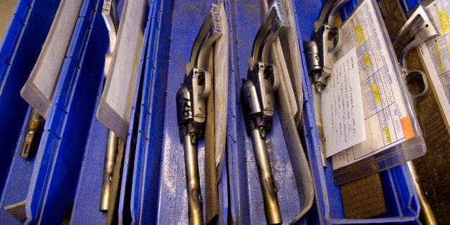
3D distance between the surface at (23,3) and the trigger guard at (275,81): 0.367 m
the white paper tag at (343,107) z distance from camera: 0.445 m
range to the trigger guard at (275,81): 0.464 m
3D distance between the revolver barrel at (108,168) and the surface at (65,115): 0.090 m
